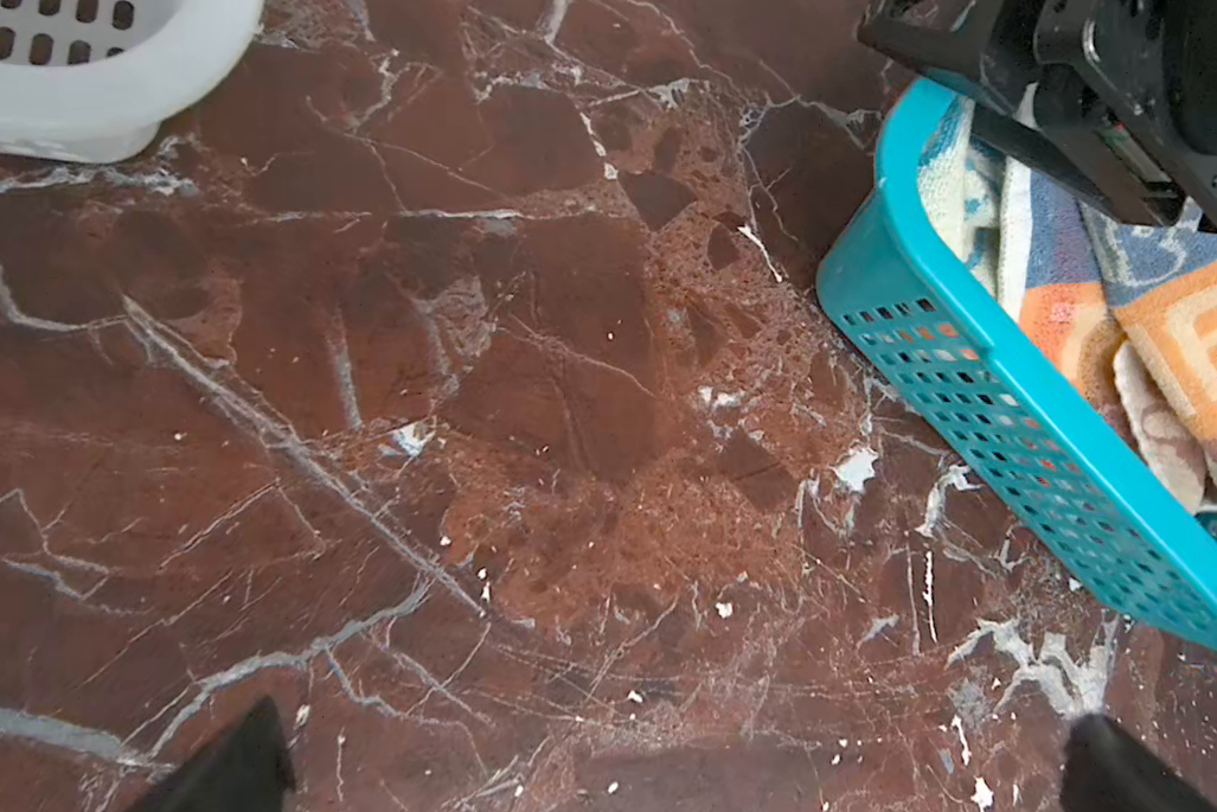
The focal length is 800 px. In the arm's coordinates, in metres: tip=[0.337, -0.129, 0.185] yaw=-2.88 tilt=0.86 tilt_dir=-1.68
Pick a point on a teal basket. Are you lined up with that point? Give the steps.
Teal basket: pixel (1013, 449)
Going straight down, the gripper lands at: (441, 664)
Gap right in the image ≈ 0.191 m
Gap up in the image ≈ 0.064 m
Image right, in the arm's axes = (cos(yaw), sin(yaw)) = (cos(-2.88), sin(-2.88)) = (-0.966, -0.259)
Image up, in the arm's axes = (-sin(yaw), cos(yaw)) = (0.259, -0.966)
Move = gap right × image right + gap up × image up = 0.191 × (-0.966, -0.259) + 0.064 × (0.259, -0.966) = (-0.168, -0.111) m
New position = tip + move = (0.337, -0.129) + (-0.168, -0.111) = (0.169, -0.240) m
Length of the move = √((-0.168)² + (-0.111)²) = 0.201 m
Lined up (within 0.02 m)? 0.201 ≥ 0.02, so no
